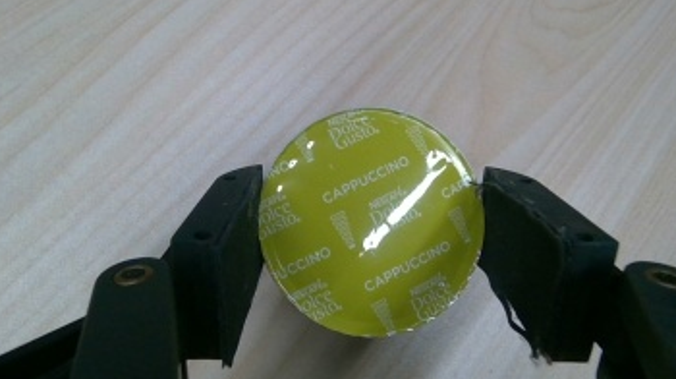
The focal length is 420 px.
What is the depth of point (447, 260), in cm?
8.5
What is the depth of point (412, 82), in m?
0.16
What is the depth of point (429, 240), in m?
0.09
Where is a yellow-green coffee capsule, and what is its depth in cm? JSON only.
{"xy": [369, 213], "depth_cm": 8.4}
